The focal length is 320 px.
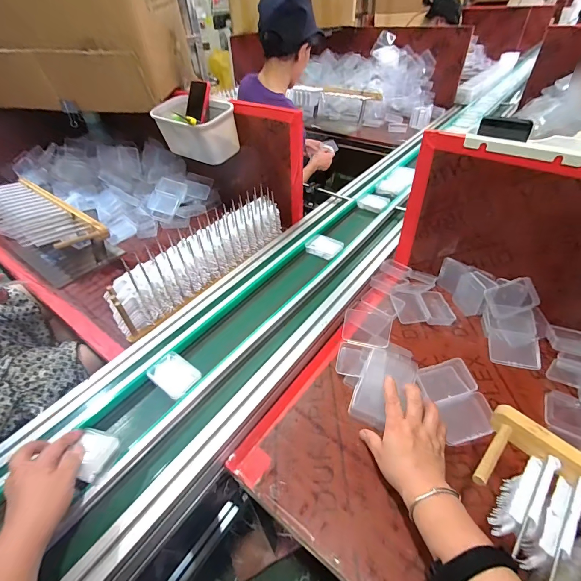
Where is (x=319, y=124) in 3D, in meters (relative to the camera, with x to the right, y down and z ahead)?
(0.147, -0.831, 1.596)

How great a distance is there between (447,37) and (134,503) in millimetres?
2028

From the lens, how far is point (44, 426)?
0.52m

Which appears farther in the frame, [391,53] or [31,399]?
[391,53]

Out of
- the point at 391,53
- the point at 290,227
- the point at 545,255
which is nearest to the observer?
the point at 545,255

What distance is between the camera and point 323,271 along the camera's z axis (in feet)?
2.35

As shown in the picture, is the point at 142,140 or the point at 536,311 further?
the point at 142,140

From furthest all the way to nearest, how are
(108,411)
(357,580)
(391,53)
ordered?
1. (391,53)
2. (108,411)
3. (357,580)

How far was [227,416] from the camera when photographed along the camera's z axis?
50.6 cm

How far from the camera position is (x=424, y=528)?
1.174ft

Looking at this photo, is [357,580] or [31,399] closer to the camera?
[357,580]

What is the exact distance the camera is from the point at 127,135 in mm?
1153

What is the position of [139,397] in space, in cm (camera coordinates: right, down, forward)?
(-25.4, 18.0, 53.4)

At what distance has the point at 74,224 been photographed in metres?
0.80

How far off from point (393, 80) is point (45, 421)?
1859 millimetres

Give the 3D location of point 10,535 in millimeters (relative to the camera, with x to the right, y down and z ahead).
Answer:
(-293, 257, 332)

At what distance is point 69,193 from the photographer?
1.03 m

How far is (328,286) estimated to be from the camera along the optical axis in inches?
28.03

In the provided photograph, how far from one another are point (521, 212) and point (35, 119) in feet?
4.71

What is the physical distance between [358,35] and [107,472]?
2.13m

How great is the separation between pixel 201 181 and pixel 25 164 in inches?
23.74

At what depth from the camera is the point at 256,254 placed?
818mm

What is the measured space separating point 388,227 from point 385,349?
0.43 metres
